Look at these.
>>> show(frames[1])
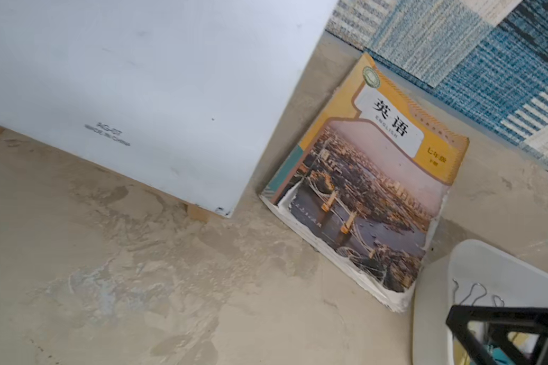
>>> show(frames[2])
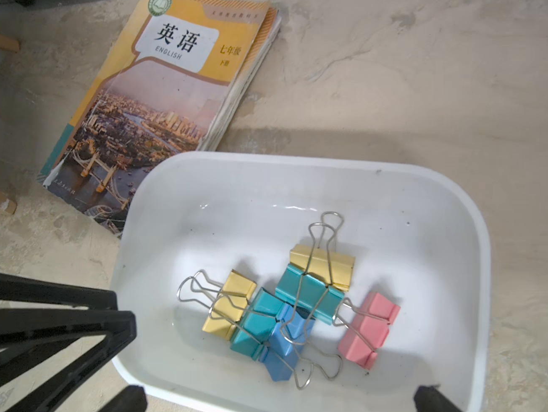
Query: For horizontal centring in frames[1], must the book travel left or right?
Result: left
